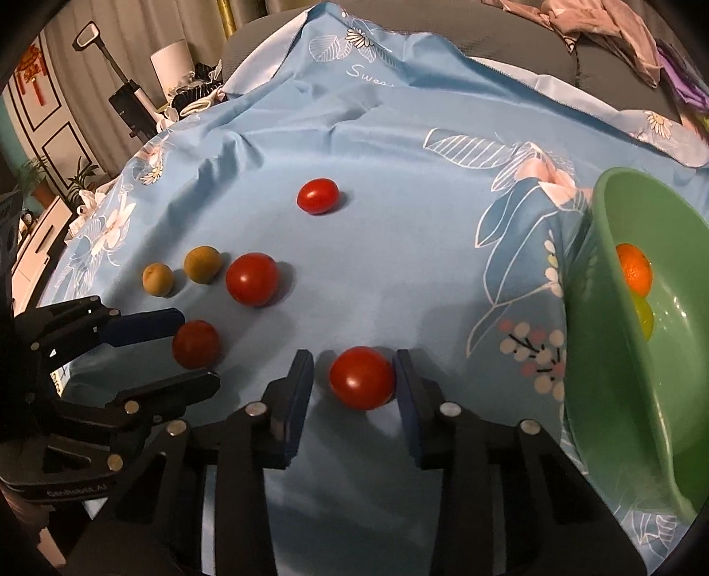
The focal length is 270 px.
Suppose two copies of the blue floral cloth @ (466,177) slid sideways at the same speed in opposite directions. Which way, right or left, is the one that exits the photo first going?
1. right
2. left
1.
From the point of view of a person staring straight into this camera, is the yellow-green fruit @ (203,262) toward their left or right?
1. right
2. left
1.
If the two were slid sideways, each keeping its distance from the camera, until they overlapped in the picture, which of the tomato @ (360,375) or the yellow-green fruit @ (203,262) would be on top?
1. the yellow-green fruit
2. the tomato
2.
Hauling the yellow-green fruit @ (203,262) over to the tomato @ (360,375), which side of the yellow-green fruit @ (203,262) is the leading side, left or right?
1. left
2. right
2.
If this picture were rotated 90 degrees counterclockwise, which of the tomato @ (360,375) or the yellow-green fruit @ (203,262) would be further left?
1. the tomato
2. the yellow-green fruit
2.
